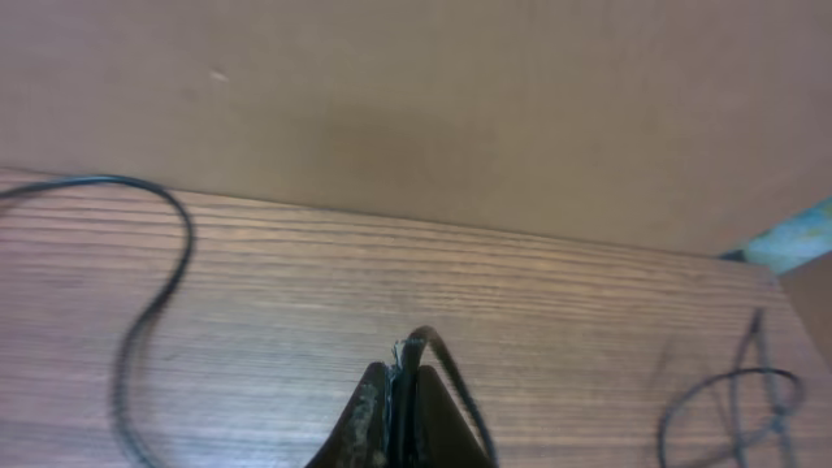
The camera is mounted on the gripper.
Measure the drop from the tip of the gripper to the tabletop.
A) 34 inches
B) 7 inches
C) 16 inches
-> B
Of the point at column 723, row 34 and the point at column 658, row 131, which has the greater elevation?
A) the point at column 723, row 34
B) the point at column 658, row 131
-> A
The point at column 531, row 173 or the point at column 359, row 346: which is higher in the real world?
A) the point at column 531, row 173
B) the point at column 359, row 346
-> A
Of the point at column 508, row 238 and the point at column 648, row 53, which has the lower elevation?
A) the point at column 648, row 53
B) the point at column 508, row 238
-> B
